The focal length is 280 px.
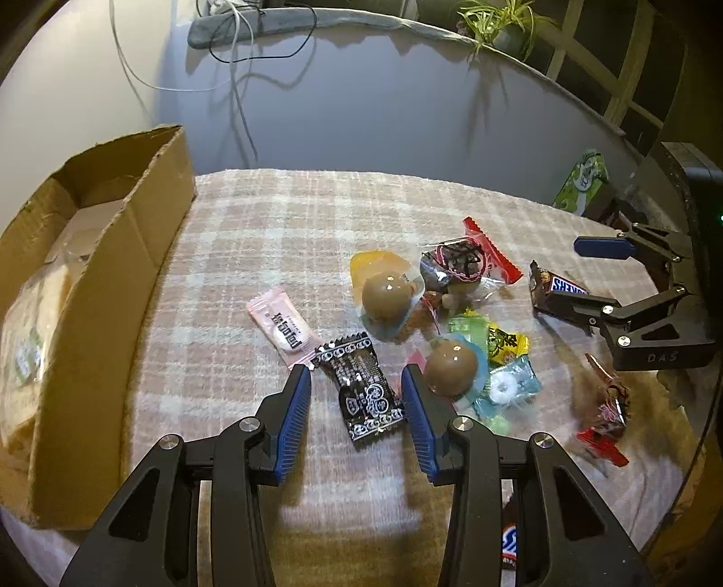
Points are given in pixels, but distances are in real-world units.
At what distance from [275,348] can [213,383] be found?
0.04 m

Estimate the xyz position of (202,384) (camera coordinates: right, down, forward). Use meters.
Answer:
(-0.075, 0.041, 0.115)

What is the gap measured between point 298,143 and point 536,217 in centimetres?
52.7

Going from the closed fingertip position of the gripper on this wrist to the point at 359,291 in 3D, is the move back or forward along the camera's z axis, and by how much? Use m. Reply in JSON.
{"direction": "forward", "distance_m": 0.025}

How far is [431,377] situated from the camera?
12.7 centimetres

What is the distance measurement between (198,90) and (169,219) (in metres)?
0.52

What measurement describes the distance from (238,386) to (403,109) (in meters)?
0.64

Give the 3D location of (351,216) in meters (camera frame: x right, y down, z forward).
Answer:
(-0.004, -0.062, 0.200)

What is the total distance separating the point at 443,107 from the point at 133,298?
2.242ft

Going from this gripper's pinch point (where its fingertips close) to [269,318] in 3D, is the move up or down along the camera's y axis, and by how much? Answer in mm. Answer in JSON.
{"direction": "up", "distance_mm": 25}

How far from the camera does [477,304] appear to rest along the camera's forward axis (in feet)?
0.56

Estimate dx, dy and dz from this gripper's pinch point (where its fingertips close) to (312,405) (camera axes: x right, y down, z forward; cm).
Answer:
(-2.0, 1.4, -1.0)

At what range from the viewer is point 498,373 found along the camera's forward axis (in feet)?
0.44

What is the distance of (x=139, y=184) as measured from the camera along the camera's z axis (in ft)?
0.34

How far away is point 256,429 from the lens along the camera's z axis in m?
0.07

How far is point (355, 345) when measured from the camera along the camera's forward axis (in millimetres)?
135

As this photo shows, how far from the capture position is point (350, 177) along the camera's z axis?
0.23m

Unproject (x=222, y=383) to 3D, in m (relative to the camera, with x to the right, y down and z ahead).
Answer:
(-0.064, 0.040, 0.118)

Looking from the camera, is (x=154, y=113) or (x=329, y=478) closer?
(x=329, y=478)

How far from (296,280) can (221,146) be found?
58.0 cm

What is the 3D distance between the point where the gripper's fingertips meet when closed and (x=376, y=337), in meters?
0.02

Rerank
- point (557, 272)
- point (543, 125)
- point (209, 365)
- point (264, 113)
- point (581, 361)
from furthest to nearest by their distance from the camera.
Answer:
point (543, 125) → point (264, 113) → point (557, 272) → point (581, 361) → point (209, 365)

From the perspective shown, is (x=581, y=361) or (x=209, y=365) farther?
(x=581, y=361)

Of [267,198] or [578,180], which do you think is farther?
[578,180]

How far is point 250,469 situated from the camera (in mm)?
61

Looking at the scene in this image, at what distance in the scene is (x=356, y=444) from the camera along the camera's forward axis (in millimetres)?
112

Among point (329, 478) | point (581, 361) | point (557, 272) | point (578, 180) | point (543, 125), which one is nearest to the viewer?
point (329, 478)
